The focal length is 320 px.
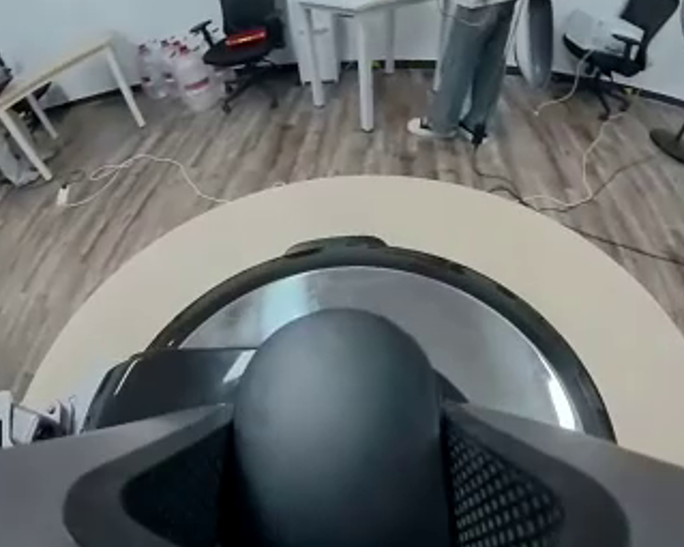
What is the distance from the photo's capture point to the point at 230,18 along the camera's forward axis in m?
2.01

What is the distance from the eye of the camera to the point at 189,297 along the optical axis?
17.94 inches

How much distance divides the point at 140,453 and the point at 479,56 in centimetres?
190.7

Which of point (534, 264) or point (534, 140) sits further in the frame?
point (534, 140)

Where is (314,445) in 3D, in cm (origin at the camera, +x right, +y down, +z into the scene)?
(-0.6, 3.9, 7.0)

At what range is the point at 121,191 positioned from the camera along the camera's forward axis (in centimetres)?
187.3

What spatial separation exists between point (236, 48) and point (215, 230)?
7.044 ft

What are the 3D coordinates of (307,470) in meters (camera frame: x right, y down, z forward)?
(-0.008, 0.047, 0.070)

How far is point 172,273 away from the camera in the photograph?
19.09 inches

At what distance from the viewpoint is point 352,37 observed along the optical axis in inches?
89.43

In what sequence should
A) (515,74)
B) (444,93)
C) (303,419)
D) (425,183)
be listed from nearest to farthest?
(303,419)
(425,183)
(444,93)
(515,74)

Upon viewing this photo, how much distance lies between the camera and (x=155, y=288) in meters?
0.47

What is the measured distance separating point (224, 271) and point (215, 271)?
1.5cm

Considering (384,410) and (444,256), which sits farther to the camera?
(444,256)

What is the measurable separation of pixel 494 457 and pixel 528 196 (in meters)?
1.77

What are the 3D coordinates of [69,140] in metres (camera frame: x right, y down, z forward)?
(-2.667, -1.262, 2.452)

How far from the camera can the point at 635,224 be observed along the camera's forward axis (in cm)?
135.7

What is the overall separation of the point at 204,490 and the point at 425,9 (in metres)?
2.94

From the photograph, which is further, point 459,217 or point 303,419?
point 459,217

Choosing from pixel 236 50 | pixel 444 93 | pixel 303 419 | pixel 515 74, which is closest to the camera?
pixel 303 419

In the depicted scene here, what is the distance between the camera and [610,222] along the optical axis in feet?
4.52

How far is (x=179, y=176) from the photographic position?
188.1 centimetres

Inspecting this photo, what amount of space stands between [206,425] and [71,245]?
225.3 cm
